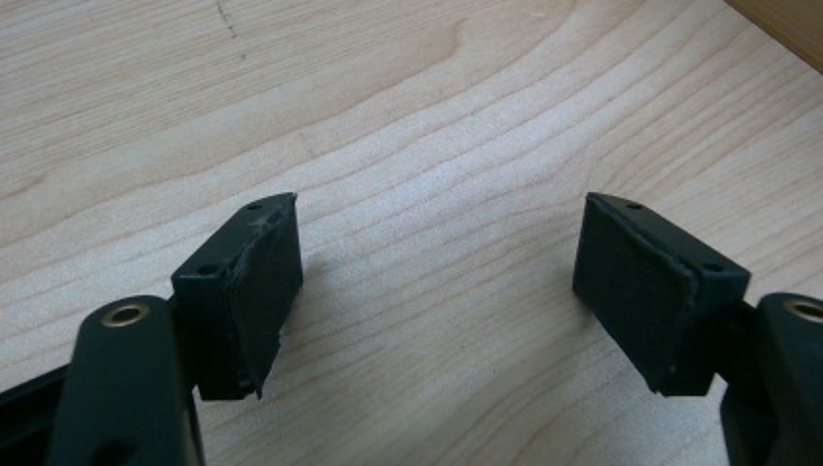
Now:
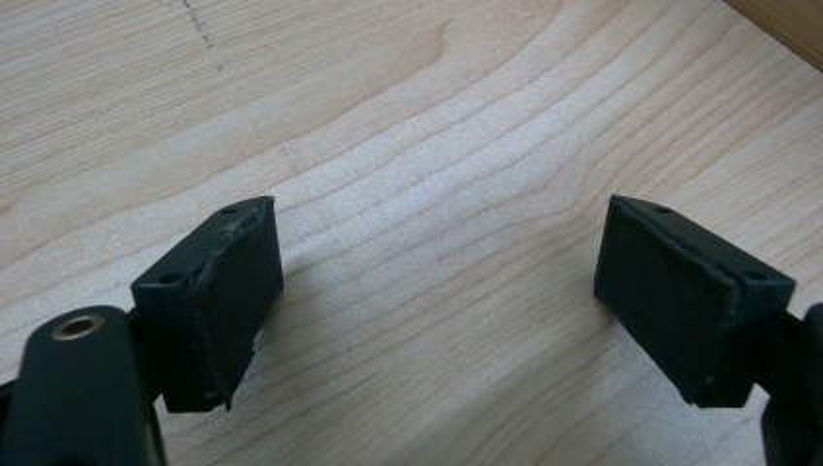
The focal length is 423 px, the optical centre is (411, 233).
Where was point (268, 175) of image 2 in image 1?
[286, 158]
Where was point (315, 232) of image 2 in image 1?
[328, 212]
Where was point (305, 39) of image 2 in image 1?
[325, 32]
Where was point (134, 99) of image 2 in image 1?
[161, 83]
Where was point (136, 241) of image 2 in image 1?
[159, 215]
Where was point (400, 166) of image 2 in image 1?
[412, 153]
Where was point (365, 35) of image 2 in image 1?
[383, 30]
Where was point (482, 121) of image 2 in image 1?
[493, 114]
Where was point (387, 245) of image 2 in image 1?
[397, 227]
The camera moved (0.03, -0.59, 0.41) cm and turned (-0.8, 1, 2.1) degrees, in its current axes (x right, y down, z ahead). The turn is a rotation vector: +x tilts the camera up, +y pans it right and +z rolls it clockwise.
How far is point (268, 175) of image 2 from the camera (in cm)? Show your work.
Match in image 1: (286, 158)
Lens distortion: small
With the camera's turn undone = (286, 158) rotated by (0.8, -1, -2.1) degrees = (275, 156)
Parallax in y = 156 - 175 = -19 px
Pixels from centre = 156 - 233 = -77 px
Depth = (focal length × move down - pixels from centre × move ahead) / parallax = (423 × (-0.59) - (-77) × 0.41) / (-19) = (-249.57 - (-31.57)) / (-19) = -218 / (-19) = 11.5 cm
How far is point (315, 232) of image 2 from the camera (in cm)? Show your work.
Match in image 1: (328, 212)
Lens distortion: small
With the camera's turn undone = (328, 212) rotated by (0.8, -1, -2.1) degrees = (319, 209)
Parallax in y = 209 - 232 = -23 px
Pixels from centre = 209 - 233 = -24 px
Depth = (focal length × move down - pixels from centre × move ahead) / parallax = (423 × (-0.59) - (-24) × 0.41) / (-23) = (-249.57 - (-9.84)) / (-23) = -239.73 / (-23) = 10.4 cm
